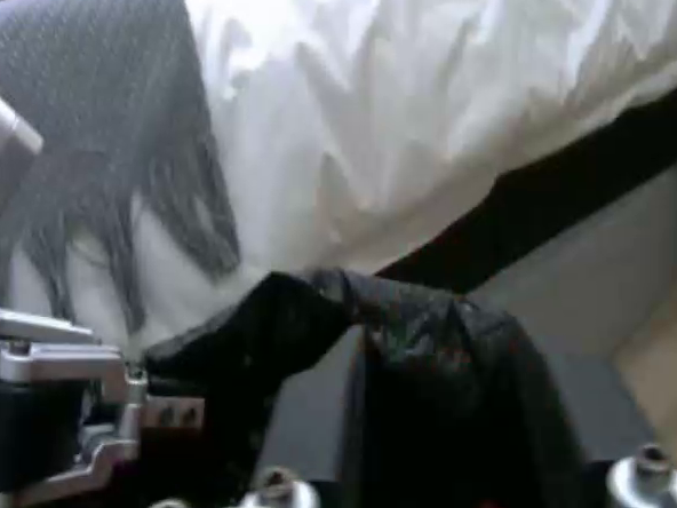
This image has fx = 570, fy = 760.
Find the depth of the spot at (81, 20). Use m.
0.498m
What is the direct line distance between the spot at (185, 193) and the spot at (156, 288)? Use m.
0.068m
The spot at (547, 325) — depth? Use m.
0.789m
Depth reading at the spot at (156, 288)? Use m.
0.514m
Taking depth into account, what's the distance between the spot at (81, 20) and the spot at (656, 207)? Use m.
0.856m
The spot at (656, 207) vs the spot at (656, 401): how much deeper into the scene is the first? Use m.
0.141m
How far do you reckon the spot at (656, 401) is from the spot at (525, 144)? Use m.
0.359m
